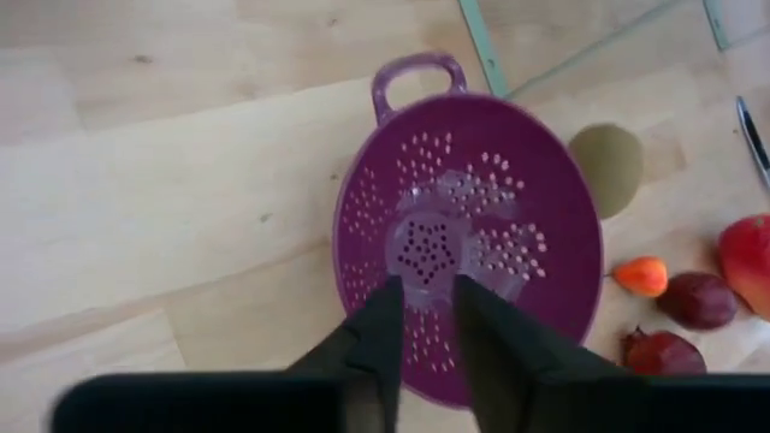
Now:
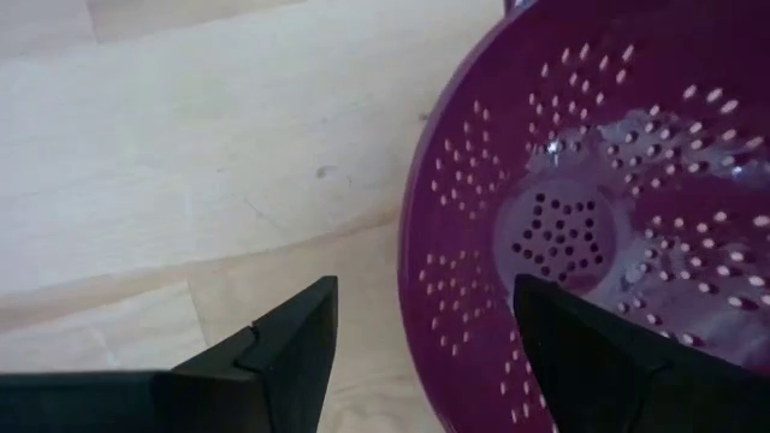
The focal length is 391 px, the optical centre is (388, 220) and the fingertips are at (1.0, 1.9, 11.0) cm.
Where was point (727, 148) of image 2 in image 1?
[509, 188]
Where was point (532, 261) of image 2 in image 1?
[411, 266]
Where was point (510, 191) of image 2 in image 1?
[392, 221]
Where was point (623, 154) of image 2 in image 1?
[457, 194]
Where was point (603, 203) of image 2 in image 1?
[450, 225]
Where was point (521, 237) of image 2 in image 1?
[402, 251]
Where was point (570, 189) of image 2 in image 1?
[429, 217]
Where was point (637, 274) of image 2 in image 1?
[475, 268]
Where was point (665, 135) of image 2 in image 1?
[478, 181]
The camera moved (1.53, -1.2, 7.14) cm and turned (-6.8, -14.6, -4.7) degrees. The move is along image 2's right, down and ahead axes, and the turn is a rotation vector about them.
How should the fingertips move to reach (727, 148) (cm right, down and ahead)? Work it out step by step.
In image 1: (509, 188)
Lens distortion: small
Corrected for the turn = (509, 188) rotated by (6.8, 14.6, 4.7) degrees = (638, 149)
Disparity in x = 638 - 727 = -89 px
Pixels from centre = 638 - 388 = 250 px
Depth = (focal length × move right - pixels from centre × move ahead) / disparity = (391 × 1.53 - 250 × 7.14) / (-89) = (598.23 - 1785) / (-89) = -1186.77 / (-89) = 13.3 cm
Right of the camera ≈ 11.7 cm
Down from the camera ≈ -2.5 cm
From the fingertips = (right, down, depth) - fingertips = (11.7, -2.5, 13.3) - (1.0, 1.9, 11.0) = (10.7, -4.4, 2.3) cm
Between the fingers? no
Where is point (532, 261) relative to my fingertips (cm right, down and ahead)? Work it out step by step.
In image 1: (411, 266)
Lens distortion: small
Corrected for the turn = (411, 266) rotated by (6.8, 14.6, 4.7) degrees = (512, 226)
Disparity in y = 226 - 261 = -35 px
Pixels from centre = 226 - 220 = 6 px
Depth = (focal length × move down - pixels from centre × move ahead) / disparity = (391 × (-1.2) - 6 × 7.14) / (-35) = (-469.2 - 42.84) / (-35) = -512.04 / (-35) = 14.6 cm
Right of the camera = (x - centre x) × depth / focal length = (532 - 388) × 14.6 / 391 = 5.4 cm
Down from the camera = (y - centre y) × depth / focal length = (261 - 220) × 14.6 / 391 = 1.5 cm
From the fingertips = (right, down, depth) - fingertips = (5.4, 1.5, 14.6) - (1.0, 1.9, 11.0) = (4.4, -0.4, 3.6) cm
Between the fingers? no
